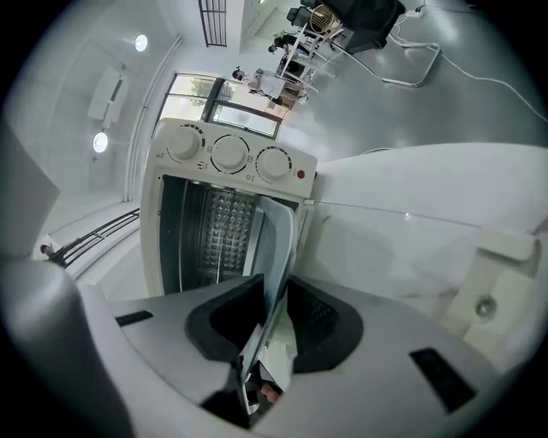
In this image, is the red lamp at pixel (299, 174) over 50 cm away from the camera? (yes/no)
no

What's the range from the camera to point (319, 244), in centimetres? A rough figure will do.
19 cm

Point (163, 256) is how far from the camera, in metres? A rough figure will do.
0.17 m

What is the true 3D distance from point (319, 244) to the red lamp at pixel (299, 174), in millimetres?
111 mm

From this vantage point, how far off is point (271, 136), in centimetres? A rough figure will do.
392 cm

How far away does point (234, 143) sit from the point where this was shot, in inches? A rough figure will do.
6 in

